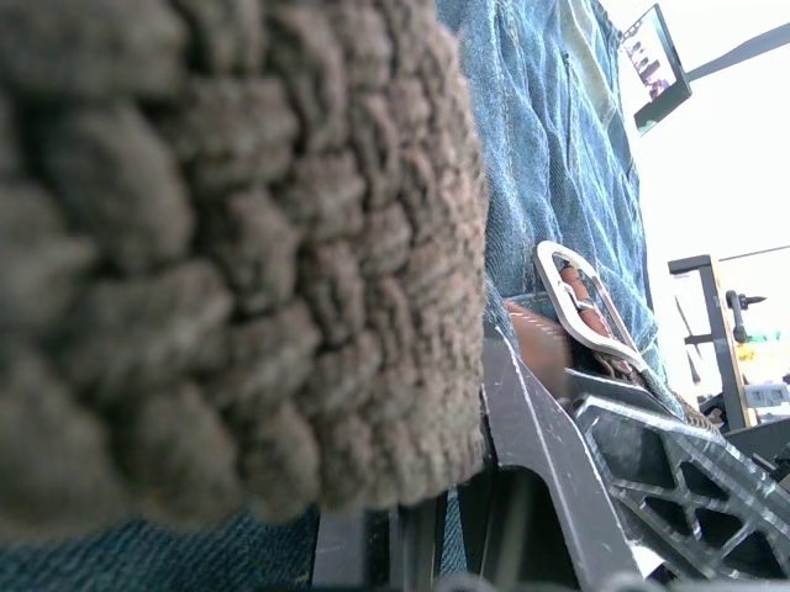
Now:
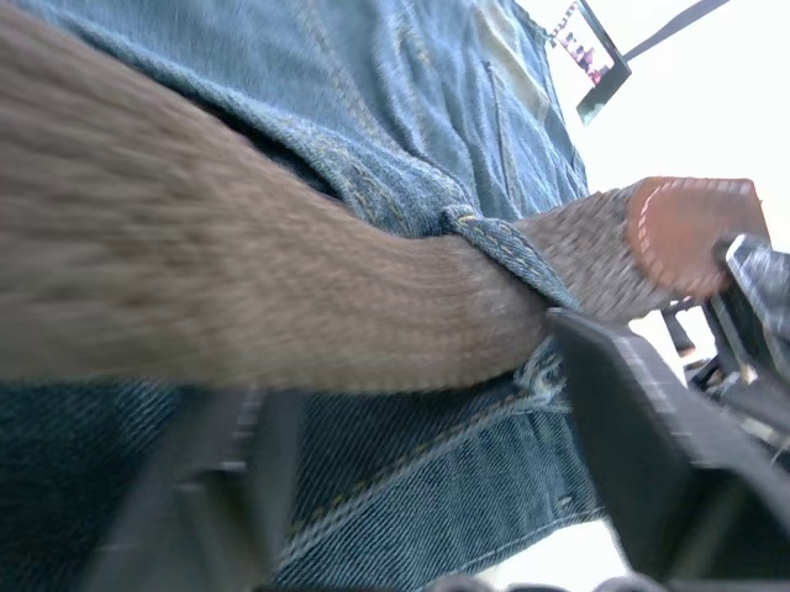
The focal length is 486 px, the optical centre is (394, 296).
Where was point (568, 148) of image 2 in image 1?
[626, 158]
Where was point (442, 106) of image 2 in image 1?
[526, 89]
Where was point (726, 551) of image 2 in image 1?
on the gripper
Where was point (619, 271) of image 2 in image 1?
moved
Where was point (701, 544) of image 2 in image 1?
on the gripper
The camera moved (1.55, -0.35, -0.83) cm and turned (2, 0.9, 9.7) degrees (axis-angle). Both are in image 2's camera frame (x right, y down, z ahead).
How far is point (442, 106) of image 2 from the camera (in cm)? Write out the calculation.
Same point in image 1: (526, 89)
Lens distortion: small
With the camera's turn undone = (526, 89) rotated by (-2, -0.9, -9.7) degrees = (481, 91)
Parallax in x = 481 - 442 = 39 px
Pixels from centre = 481 - 394 = 87 px
Depth = (focal length * move right - pixels from centre * move ahead) / parallax = (486 * 1.55 - 87 * (-0.83)) / 39 = (753.3 - (-72.21)) / 39 = 825.51 / 39 = 21.2 cm
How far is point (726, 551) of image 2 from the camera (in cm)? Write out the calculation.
Same point in image 1: it moves with the camera, so can't triangulate
Depth ~ 5.7 cm
